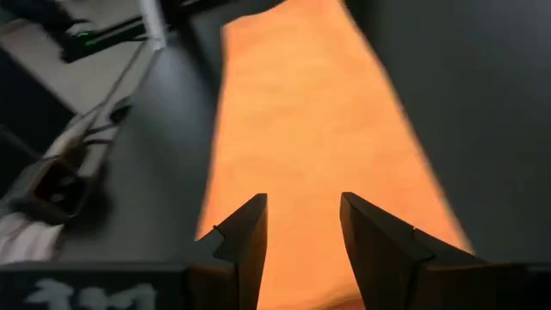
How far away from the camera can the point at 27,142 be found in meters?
2.022

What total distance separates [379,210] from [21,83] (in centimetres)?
281.4

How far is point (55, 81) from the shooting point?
270.4cm

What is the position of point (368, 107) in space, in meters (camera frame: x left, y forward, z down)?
(-0.074, 0.225, -0.039)

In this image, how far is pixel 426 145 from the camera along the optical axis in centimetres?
18.5

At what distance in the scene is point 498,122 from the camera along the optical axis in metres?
0.179

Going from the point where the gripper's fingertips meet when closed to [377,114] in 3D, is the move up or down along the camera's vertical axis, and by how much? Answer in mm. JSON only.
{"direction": "up", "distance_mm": 50}

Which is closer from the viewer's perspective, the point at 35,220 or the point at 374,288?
the point at 374,288

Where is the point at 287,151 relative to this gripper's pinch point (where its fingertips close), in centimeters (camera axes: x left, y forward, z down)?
(0.2, 11.3, -2.2)

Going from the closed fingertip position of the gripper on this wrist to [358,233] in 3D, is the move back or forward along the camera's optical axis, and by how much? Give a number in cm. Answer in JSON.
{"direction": "back", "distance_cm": 2.3}

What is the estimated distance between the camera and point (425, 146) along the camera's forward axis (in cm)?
18.5

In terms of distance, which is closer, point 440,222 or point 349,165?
point 440,222

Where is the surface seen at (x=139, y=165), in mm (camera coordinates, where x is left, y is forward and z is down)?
(135, 275, 10)

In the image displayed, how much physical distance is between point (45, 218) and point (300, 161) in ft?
0.738

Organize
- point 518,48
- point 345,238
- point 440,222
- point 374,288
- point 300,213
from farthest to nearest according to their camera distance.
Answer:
1. point 518,48
2. point 300,213
3. point 440,222
4. point 345,238
5. point 374,288

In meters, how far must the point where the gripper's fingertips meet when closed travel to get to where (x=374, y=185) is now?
0.087

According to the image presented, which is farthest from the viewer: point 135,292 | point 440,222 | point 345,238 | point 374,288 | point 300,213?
point 300,213

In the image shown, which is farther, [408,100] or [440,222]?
[408,100]

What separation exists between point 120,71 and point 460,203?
3205 mm

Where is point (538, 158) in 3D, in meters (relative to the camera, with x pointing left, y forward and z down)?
(-0.149, 0.157, 0.002)

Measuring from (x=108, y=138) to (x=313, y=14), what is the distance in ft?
0.978

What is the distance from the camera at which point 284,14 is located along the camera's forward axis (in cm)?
38.7

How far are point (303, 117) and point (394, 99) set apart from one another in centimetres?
7.5

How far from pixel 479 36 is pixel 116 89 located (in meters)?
2.856

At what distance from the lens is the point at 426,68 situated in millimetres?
232

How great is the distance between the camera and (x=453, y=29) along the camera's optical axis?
0.253m

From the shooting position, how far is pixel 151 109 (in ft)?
1.109
